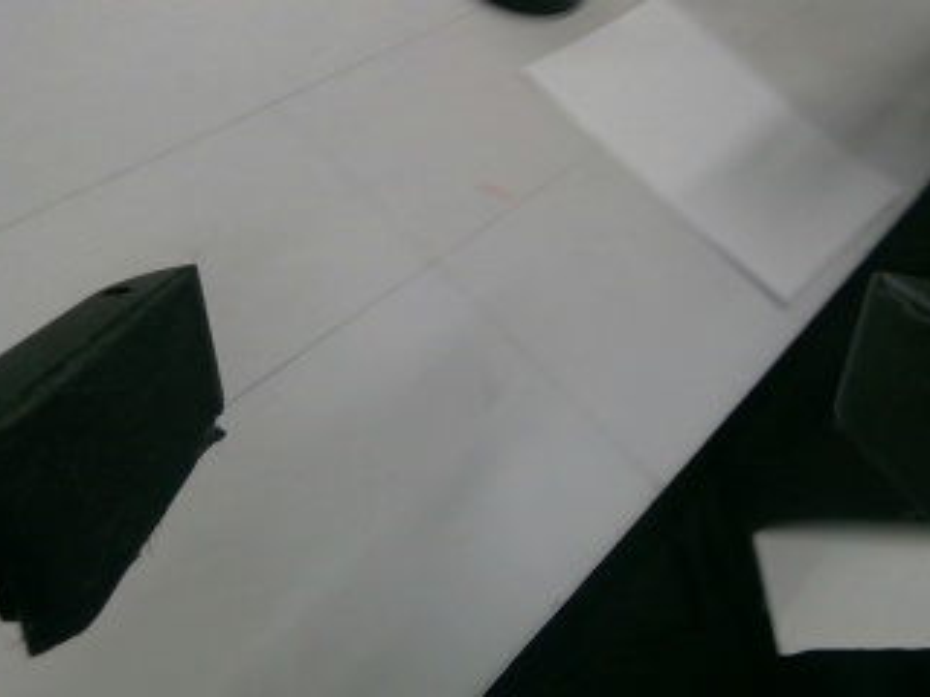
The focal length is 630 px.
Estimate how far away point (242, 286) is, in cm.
20.3
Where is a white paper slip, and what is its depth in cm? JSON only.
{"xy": [757, 178], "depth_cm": 27.3}
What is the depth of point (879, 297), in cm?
8.0
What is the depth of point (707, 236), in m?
0.252
